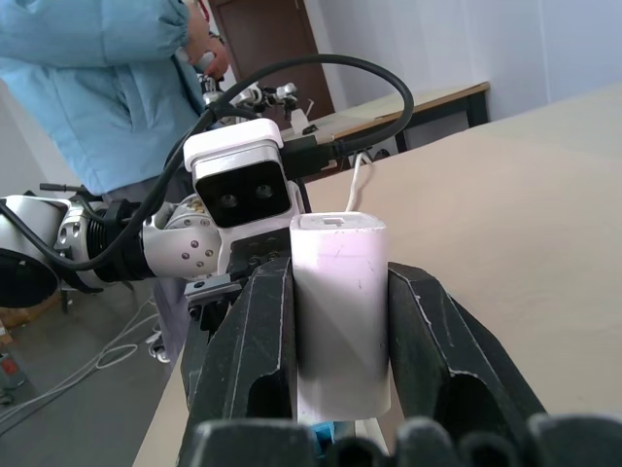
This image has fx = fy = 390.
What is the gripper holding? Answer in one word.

Charger

If you stretched a string from pixel (x=160, y=186) straight to the white charger located at (x=340, y=310), how long would it be (millimeters)? Number only.

145

depth of the white charger located at (x=340, y=310)
Answer in millimeters. Number only.

82

Guess how far pixel (x=130, y=83) is from the lens. Answer in millimeters. Number only.

798

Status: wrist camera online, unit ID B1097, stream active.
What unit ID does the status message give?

Unit ID B1097

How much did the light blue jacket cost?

Can't tell from the photo.

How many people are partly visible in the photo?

There is one person partly visible.

